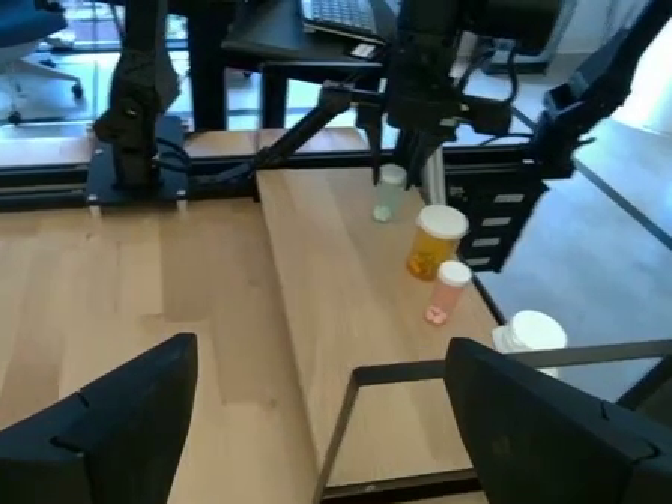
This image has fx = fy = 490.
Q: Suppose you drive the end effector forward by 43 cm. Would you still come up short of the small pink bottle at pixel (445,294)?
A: No.
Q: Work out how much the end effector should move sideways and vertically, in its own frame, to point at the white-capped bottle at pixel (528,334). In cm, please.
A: Right by 16.5 cm, then down by 10.1 cm.
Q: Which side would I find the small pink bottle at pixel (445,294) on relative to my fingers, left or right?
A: Right.
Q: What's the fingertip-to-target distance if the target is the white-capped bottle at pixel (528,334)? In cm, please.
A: About 28.7 cm.
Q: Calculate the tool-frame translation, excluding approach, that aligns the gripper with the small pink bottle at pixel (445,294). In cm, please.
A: Right by 13.5 cm, then down by 10.6 cm.
